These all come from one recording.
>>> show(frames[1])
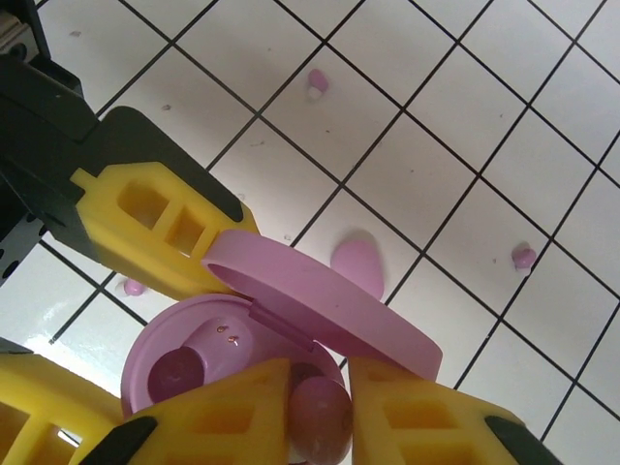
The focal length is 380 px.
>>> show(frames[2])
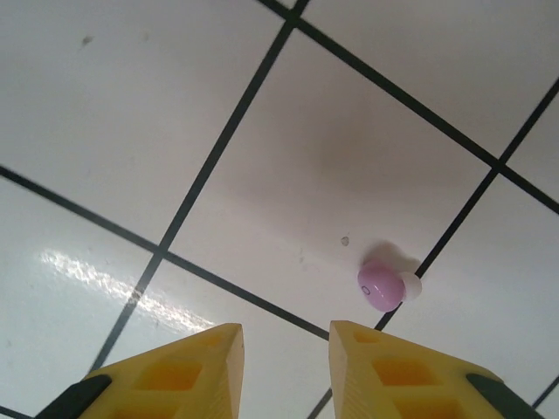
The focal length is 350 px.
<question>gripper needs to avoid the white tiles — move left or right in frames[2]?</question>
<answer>Right.</answer>
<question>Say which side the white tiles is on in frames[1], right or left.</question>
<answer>Right.</answer>
